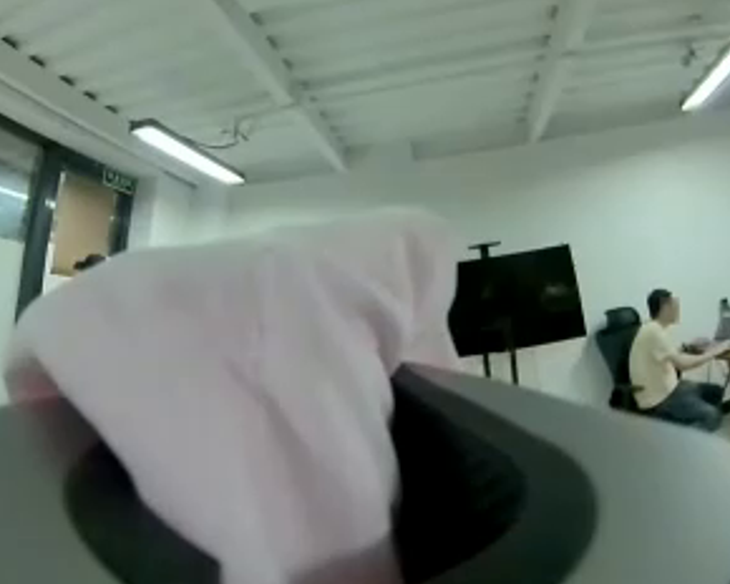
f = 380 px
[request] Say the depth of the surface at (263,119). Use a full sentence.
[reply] The estimated depth of the surface at (263,119) from the camera is 109.6 inches.
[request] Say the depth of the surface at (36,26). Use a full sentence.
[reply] The estimated depth of the surface at (36,26) from the camera is 54.7 inches.
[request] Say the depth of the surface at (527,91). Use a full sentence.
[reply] The estimated depth of the surface at (527,91) from the camera is 104.7 inches.
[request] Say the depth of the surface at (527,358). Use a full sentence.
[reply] The estimated depth of the surface at (527,358) from the camera is 122.2 inches.
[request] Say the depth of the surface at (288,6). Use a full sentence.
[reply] The estimated depth of the surface at (288,6) from the camera is 61.7 inches.
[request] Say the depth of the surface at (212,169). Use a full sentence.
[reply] The estimated depth of the surface at (212,169) from the camera is 107.8 inches.
